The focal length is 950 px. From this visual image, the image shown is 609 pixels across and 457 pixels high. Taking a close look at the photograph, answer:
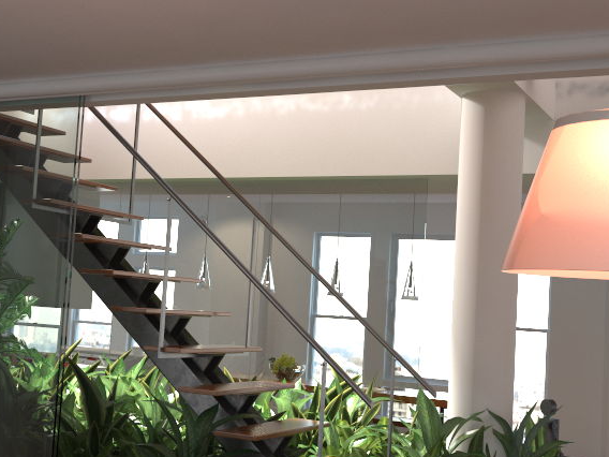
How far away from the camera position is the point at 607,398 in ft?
32.4

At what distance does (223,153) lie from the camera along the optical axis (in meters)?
6.59

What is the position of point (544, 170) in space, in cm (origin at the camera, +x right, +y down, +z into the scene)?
(36, -9, 145)

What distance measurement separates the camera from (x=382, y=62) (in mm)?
3486

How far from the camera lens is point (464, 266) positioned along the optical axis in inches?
195

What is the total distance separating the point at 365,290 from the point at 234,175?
1212 mm

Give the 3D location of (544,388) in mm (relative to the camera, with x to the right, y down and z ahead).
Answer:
(2526, 1696, 10237)

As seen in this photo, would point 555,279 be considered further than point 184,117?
Yes

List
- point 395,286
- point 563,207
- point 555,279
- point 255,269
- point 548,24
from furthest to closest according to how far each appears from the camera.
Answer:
point 555,279, point 255,269, point 395,286, point 548,24, point 563,207

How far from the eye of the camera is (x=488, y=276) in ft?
16.0

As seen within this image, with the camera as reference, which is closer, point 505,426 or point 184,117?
point 505,426

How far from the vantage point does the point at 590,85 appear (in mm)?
5567

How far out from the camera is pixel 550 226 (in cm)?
139

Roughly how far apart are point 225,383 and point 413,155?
2186 mm

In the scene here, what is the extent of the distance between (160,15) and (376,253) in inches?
128

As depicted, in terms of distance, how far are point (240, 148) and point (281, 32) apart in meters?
3.23

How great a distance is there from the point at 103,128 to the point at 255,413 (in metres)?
3.31

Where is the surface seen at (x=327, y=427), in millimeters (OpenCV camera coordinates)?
(120, 1055, 5058)

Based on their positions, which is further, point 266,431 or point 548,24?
point 266,431

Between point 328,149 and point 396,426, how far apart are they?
1.82m

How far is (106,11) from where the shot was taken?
3.17 metres

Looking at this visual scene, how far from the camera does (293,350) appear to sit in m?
6.37

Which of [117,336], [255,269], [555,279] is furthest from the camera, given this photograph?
[555,279]
